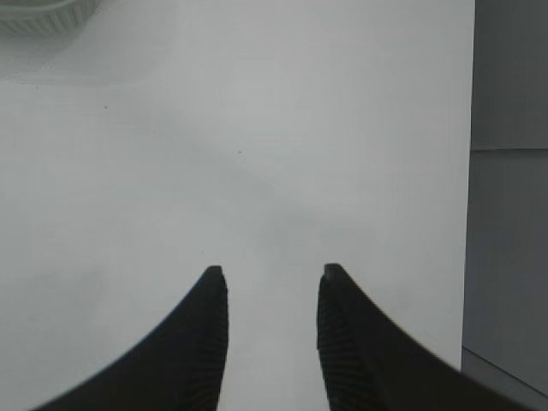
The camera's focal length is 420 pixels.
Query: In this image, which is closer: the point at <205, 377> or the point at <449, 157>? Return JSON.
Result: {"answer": "point at <205, 377>"}
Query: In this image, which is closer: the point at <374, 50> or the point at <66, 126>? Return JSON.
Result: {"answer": "point at <66, 126>"}
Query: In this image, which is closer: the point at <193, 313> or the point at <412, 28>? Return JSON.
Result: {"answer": "point at <193, 313>"}
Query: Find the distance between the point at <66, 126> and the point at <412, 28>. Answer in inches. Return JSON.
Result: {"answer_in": 11.6}
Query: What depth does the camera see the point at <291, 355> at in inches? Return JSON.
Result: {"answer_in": 14.3}
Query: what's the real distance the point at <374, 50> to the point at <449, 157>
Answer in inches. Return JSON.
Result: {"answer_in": 4.9}
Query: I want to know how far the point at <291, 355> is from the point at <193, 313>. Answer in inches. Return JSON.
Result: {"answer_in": 11.7}
